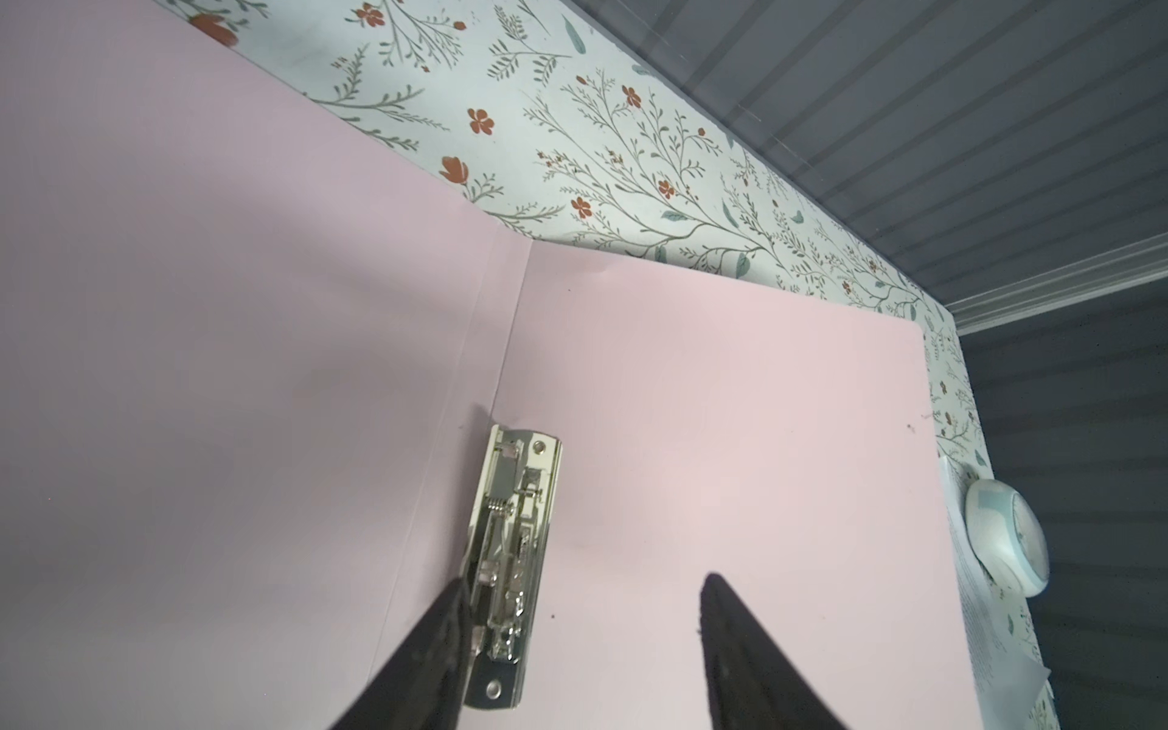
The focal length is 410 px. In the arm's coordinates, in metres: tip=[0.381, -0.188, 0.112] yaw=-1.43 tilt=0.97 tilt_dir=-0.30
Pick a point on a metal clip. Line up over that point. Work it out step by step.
Metal clip: at (514, 555)
Spot straight below the gripper: (459, 574)
Error right in the picture ≈ 0.019 m
Error up in the picture ≈ 0.006 m
Picture right, in the arm's axes = (cos(yaw), sin(yaw)) = (cos(-1.43), sin(-1.43)) = (0.140, -0.990)
Picture up, in the arm's axes = (-sin(yaw), cos(yaw)) = (0.990, 0.140)
Move = error right × picture right + error up × picture up = 0.019 × (0.140, -0.990) + 0.006 × (0.990, 0.140) = (0.009, -0.018) m
New position = tip + move = (0.381, -0.188) + (0.009, -0.018) = (0.390, -0.206) m
Distance to move = √(0.009² + (-0.018)²) = 0.02012 m
Lined up before the move (within 0.02 m)? 0.02012 ≥ 0.02, so no
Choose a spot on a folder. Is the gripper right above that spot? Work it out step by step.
Folder: at (727, 411)
Spot straight below the gripper: (459, 574)
Error right in the picture ≈ 0.110 m
Error up in the picture ≈ 0.066 m
Picture right, in the arm's axes = (cos(yaw), sin(yaw)) = (cos(-1.43), sin(-1.43)) = (0.140, -0.990)
Picture up, in the arm's axes = (-sin(yaw), cos(yaw)) = (0.990, 0.140)
Move = error right × picture right + error up × picture up = 0.110 × (0.140, -0.990) + 0.066 × (0.990, 0.140) = (0.081, -0.100) m
New position = tip + move = (0.381, -0.188) + (0.081, -0.100) = (0.462, -0.288) m
Distance to move = √(0.081² + (-0.100)²) = 0.129 m
Lined up (within 0.02 m)? 0.129 ≥ 0.02, so no
